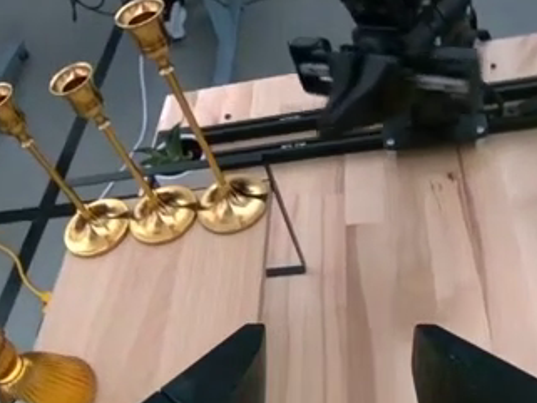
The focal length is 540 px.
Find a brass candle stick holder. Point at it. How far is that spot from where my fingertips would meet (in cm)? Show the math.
Where the fingertips would meet: at (343, 354), depth ≈ 11.0 cm
Brass candle stick holder: at (164, 213), depth ≈ 49.7 cm
Forward = object depth − fingertip depth = 49.7 − 11.0 = 38.7 cm
Right of the fingertips ≈ -12.8 cm
Down from the fingertips ≈ -6.2 cm
Straight-line distance = √(forward² + right² + down²) = √(38.7² + (-12.8)² + (-6.2)²) = 41.2 cm
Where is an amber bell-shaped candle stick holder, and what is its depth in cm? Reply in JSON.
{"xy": [46, 380], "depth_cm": 38.9}
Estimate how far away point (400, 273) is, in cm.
58.8
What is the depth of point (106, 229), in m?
0.50
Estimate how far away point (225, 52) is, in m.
2.39
